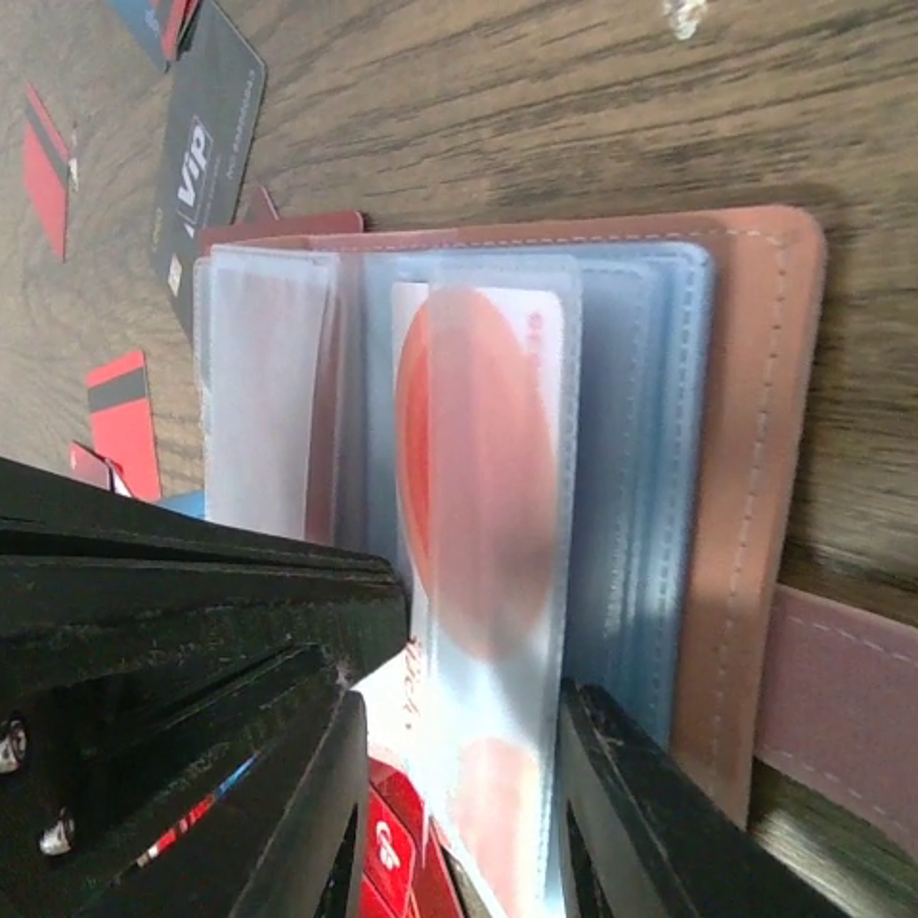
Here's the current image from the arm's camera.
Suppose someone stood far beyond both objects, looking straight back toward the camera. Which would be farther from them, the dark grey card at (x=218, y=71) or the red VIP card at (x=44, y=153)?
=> the dark grey card
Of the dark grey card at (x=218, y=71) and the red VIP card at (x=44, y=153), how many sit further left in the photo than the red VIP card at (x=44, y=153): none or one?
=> none
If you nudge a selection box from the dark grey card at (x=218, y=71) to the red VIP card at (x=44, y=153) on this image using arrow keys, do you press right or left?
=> left
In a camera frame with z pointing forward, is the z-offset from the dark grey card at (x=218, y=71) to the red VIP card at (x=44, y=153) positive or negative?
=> positive
